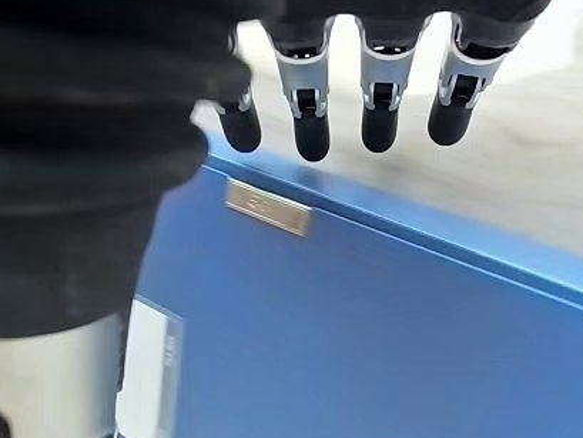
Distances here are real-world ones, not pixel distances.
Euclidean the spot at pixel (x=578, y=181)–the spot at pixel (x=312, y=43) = 14 cm
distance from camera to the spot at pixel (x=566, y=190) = 19 cm
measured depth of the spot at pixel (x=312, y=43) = 12 cm
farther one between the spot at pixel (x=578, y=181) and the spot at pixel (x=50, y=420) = the spot at pixel (x=578, y=181)
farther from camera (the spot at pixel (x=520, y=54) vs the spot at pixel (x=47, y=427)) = the spot at pixel (x=520, y=54)
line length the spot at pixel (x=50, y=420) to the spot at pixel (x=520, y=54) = 21 cm
